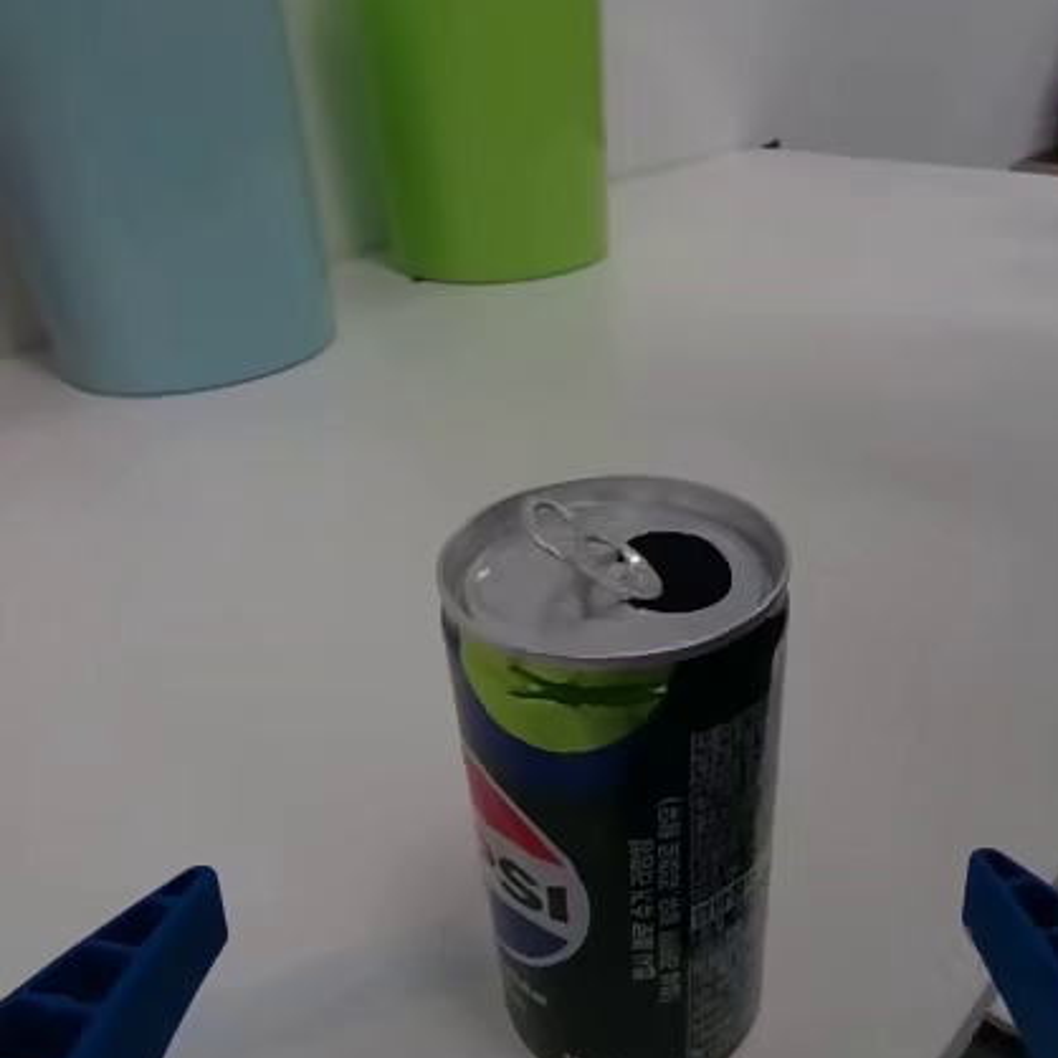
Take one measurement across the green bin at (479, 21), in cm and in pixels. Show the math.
True span ~ 14.0 cm
Opposite edges: (367, 74), (597, 66)
Span in the image = sqrt((597 - 367)**2 + (74 - 66)**2) = 230 px
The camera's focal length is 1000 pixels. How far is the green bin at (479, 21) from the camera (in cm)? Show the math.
Depth = focal length * true span / span in the image = 1000 * 14.0 / 230 = 60.9 cm
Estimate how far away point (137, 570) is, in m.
0.360
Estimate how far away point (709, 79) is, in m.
0.916
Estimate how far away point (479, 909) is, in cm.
22.3
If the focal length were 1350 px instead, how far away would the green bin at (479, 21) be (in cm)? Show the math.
Depth = focal length * true span / span in the image = 1350 * 14.0 / 230 = 82.2 cm
